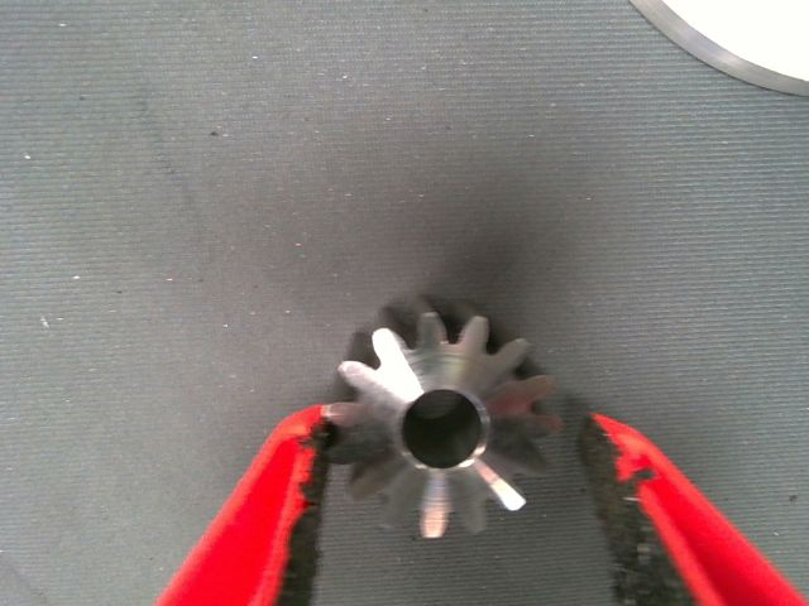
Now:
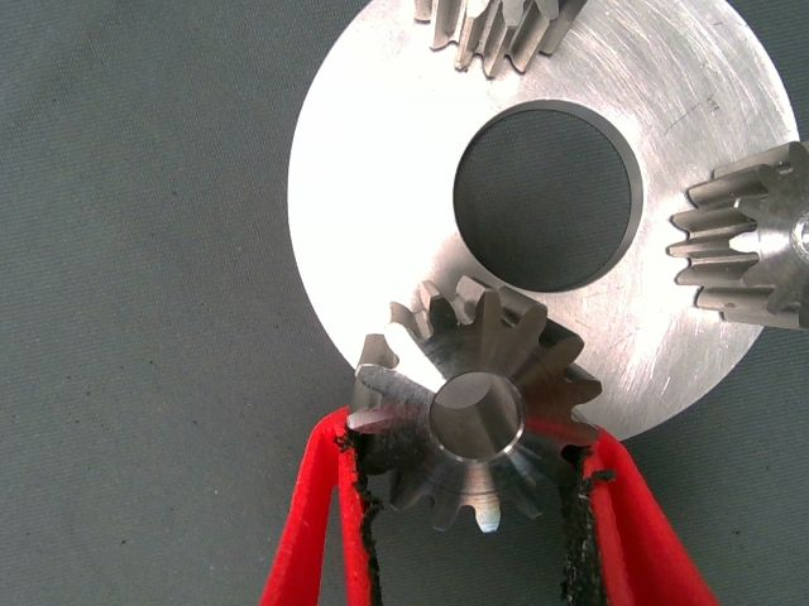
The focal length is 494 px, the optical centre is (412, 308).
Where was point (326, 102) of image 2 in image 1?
out of view
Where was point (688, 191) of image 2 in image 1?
out of view
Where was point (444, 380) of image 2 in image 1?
moved
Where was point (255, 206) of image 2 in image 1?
out of view
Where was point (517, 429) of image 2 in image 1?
moved
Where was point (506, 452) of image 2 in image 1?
moved
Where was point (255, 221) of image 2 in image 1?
out of view
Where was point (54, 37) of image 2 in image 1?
out of view
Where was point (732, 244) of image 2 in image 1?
out of view
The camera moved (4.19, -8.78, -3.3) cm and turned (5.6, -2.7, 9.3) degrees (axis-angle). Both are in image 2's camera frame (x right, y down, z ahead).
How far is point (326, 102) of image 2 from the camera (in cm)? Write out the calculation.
In image 1: out of view, so can't triangulate
Depth by eye ~ 12.8 cm
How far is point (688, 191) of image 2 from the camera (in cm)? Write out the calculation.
In image 1: out of view, so can't triangulate
Depth by eye ~ 12.9 cm
